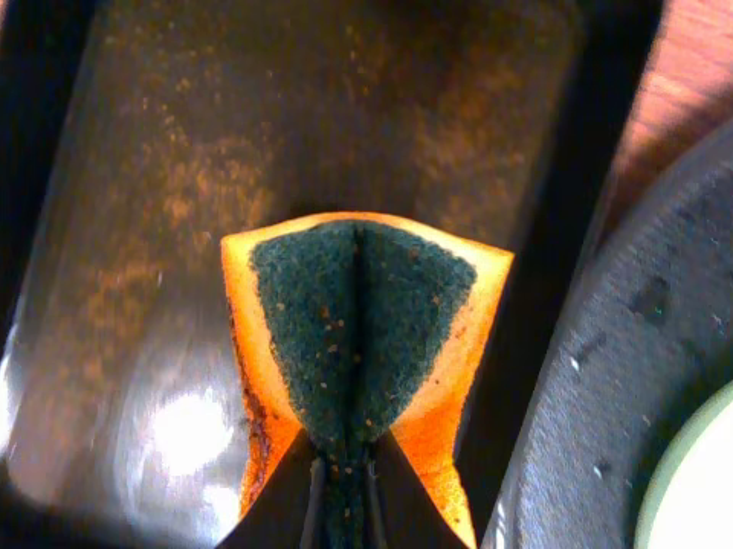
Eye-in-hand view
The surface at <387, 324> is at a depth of 8.2 centimetres.
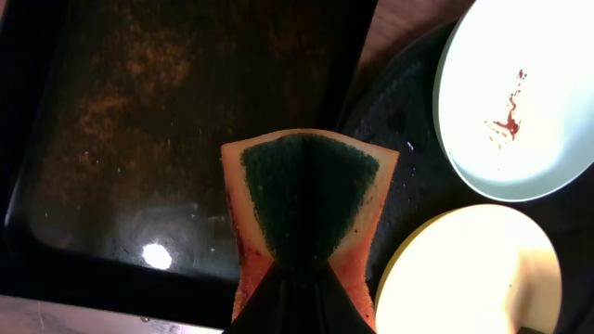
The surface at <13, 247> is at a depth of 18.8 centimetres.
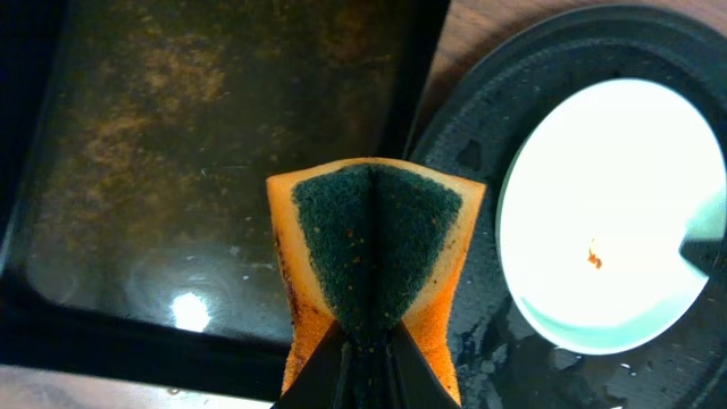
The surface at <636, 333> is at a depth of 27.9 centimetres.
